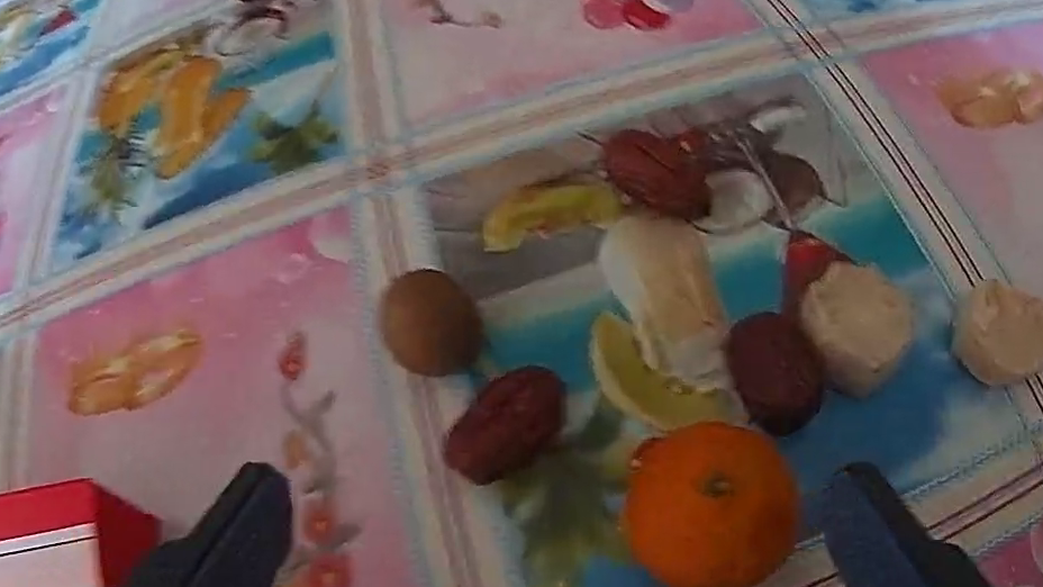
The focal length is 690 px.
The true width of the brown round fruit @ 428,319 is 2.2 cm.
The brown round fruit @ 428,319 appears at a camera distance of 14.5 cm.
